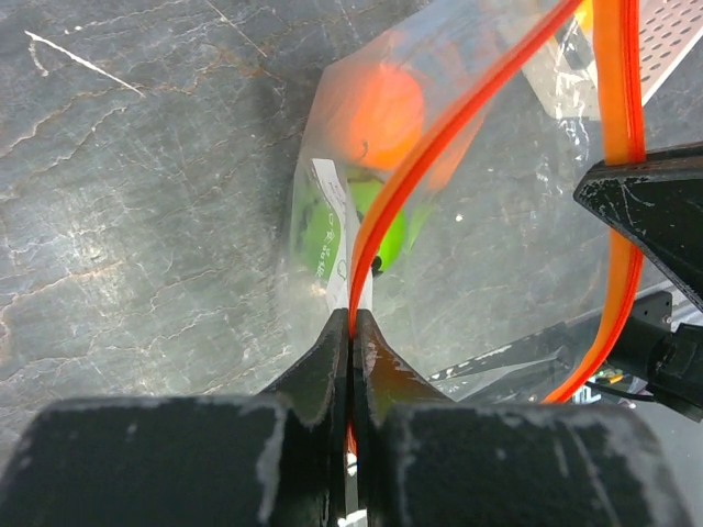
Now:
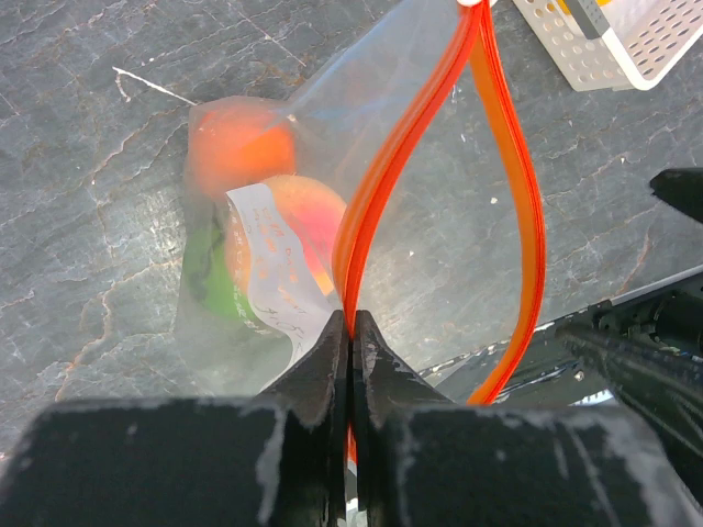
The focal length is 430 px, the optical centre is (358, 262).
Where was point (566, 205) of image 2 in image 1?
[528, 226]
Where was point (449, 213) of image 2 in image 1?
[414, 229]
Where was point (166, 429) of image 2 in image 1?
on the gripper
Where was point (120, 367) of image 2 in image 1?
[20, 398]
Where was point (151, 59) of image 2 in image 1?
[77, 28]
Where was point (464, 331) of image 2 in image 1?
[423, 354]
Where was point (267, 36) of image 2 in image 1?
[223, 18]
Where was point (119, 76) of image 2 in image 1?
[33, 43]
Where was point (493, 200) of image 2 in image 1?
[458, 217]
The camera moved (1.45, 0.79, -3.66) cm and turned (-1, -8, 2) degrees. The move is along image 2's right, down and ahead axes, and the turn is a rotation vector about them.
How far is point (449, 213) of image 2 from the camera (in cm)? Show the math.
Match in image 1: (414, 229)
Lens distortion: small
Without the rotation = (414, 229) rotated by (1, 8, -2) degrees = (475, 217)
Shift in x = 475 − 449 = 26 px
Pixels from centre = 475 − 358 = 117 px
Depth = (focal length × move right − pixels from centre × move ahead) / shift = (430 × 1.45 − 117 × (-3.66)) / 26 = (623.5 − (-428.22)) / 26 = 1051.72 / 26 = 40.5 cm
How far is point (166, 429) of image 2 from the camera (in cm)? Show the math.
Match in image 1: it moves with the camera, so can't triangulate
Depth by eye ≈ 3.2 cm
